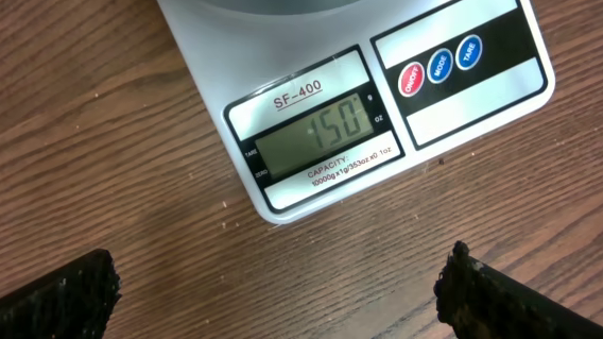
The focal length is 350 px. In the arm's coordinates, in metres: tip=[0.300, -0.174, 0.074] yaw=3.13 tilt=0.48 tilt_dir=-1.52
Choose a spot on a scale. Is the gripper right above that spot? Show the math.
Scale: at (351, 88)
Going straight down, the gripper lands at: (288, 223)
Offset right in the image ≈ 0.028 m
Offset up in the image ≈ 0.062 m
Image right, in the arm's axes = (cos(yaw), sin(yaw)) = (cos(3.13), sin(3.13)) = (-1.000, 0.012)
Image up, in the arm's axes = (-sin(yaw), cos(yaw)) = (-0.012, -1.000)
Move = offset right × image right + offset up × image up = 0.028 × (-1.000, 0.012) + 0.062 × (-0.012, -1.000) = (-0.029, -0.062) m
Target = tip + move = (0.300, -0.174) + (-0.029, -0.062) = (0.271, -0.236) m
Length of the move = √((-0.029)² + (-0.062)²) = 0.068 m
Lined up (within 0.02 m)? 0.068 ≥ 0.02, so no
